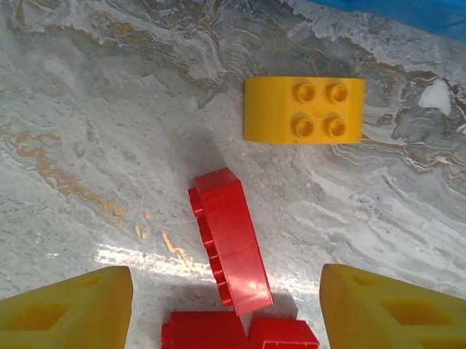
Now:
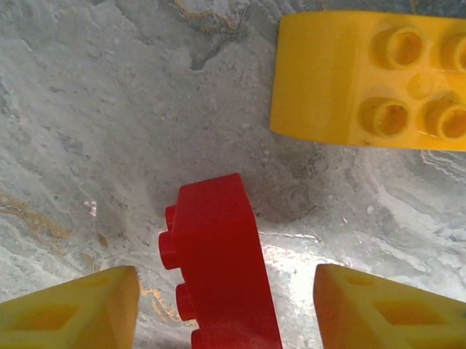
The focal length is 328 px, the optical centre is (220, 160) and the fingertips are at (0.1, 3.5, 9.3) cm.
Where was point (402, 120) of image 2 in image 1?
[311, 128]
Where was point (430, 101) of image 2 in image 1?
[324, 118]
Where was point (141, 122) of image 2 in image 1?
[169, 140]
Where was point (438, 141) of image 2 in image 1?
[330, 138]
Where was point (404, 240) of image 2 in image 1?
[331, 203]
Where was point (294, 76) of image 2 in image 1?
[255, 110]
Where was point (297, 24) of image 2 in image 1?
[253, 82]
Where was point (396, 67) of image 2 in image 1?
[304, 102]
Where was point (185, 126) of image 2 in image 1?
[196, 141]
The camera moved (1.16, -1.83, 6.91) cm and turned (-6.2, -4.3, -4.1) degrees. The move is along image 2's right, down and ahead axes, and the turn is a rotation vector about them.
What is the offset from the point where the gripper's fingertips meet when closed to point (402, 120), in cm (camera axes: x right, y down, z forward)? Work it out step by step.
Match in image 1: (311, 128)
Lens distortion: small
Without the rotation = (311, 128) rotated by (6.2, 4.3, 4.1) degrees = (343, 98)
Shift in x = 343 − 402 = -59 px
Pixels from centre = 343 − 220 = 123 px
Depth = (focal length × move right − pixels from centre × move ahead) ÷ shift = (328 × 1.16 − 123 × 6.91) ÷ (-59) = (380.48 − 849.93) ÷ (-59) = -469.45 ÷ (-59) = 8.0 cm
Right of the camera = (x − centre x) × depth ÷ focal length = (402 − 220) × 8.0 ÷ 328 = 4.4 cm
Down from the camera = (y − centre y) × depth ÷ focal length = (120 − 160) × 8.0 ÷ 328 = -1.0 cm
Offset = (right, down, depth) − fingertips = (4.4, -1.0, 8.0) − (0.1, 3.5, 9.3) = (4.3, -4.5, -1.3) cm
Would the fingertips close on that exact spot? no
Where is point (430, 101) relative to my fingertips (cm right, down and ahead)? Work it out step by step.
Match in image 1: (324, 118)
Lens distortion: small
Without the rotation = (324, 118) rotated by (6.2, 4.3, 4.1) degrees = (358, 88)
Shift in x = 358 − 430 = -72 px
Pixels from centre = 358 − 220 = 138 px
Depth = (focal length × move right − pixels from centre × move ahead) ÷ shift = (328 × 1.16 − 138 × 6.91) ÷ (-72) = (380.48 − 953.58) ÷ (-72) = -573.1 ÷ (-72) = 8.0 cm
Right of the camera = (x − centre x) × depth ÷ focal length = (430 − 220) × 8.0 ÷ 328 = 5.1 cm
Down from the camera = (y − centre y) × depth ÷ focal length = (101 − 160) × 8.0 ÷ 328 = -1.4 cm
Offset = (right, down, depth) − fingertips = (5.1, -1.4, 8.0) − (0.1, 3.5, 9.3) = (5.0, -4.9, -1.3) cm
Would the fingertips close on that exact spot? no
